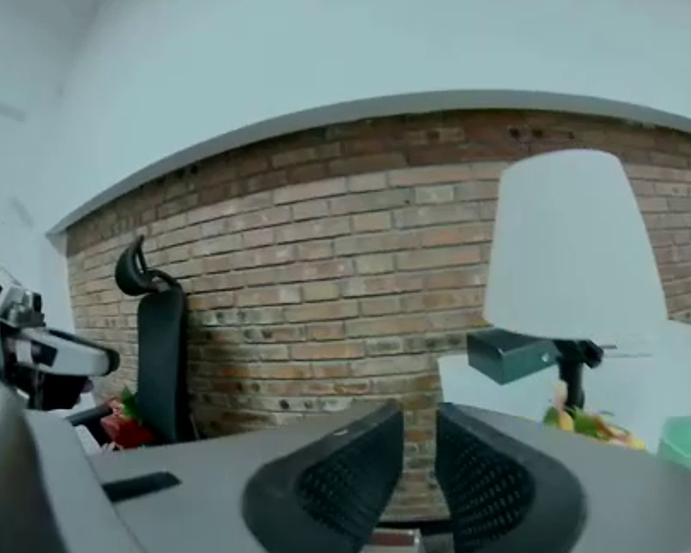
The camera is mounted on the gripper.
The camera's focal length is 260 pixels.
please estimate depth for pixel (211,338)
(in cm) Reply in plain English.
Roughly 92.0 cm from the viewpoint.

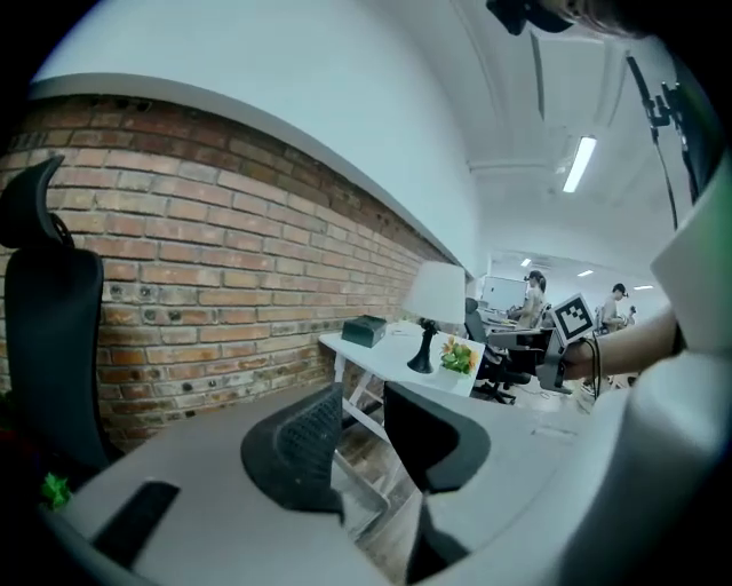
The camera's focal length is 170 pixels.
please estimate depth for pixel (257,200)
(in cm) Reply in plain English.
Roughly 47.1 cm from the viewpoint.

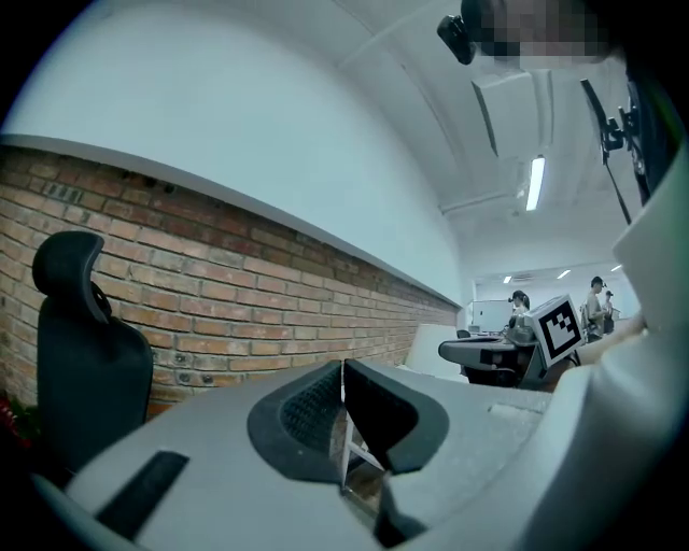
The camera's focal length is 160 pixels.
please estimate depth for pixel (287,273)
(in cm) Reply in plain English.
Roughly 64.6 cm from the viewpoint.

